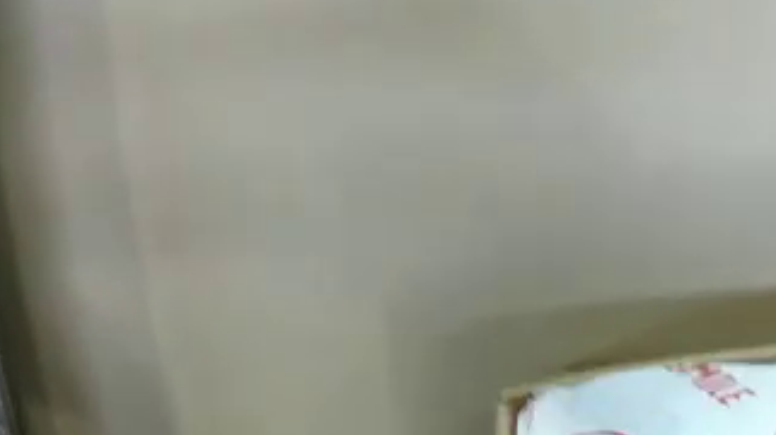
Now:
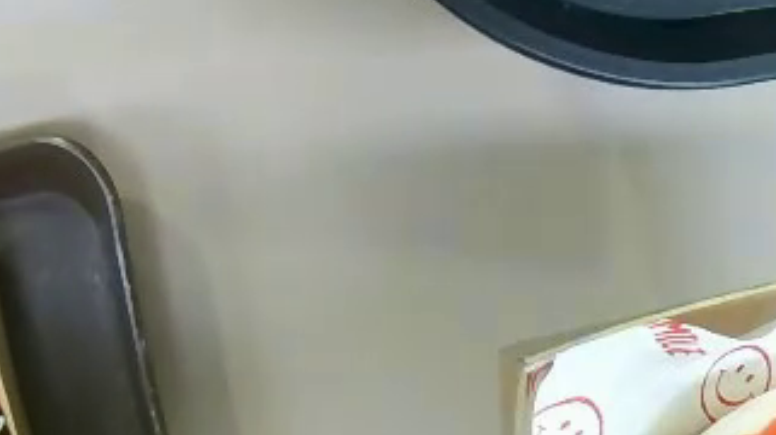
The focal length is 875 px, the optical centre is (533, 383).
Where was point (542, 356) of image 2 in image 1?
moved
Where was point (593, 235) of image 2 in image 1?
out of view
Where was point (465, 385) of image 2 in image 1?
out of view
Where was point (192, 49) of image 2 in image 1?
out of view
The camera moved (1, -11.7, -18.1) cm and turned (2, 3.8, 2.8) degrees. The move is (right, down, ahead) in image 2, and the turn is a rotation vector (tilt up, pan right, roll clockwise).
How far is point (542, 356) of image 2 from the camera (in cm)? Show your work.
Same point in image 1: it moved, so can't triangulate
Depth ≈ 14.3 cm
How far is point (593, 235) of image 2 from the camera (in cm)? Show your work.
Same point in image 1: out of view, so can't triangulate
Depth ≈ 29.8 cm
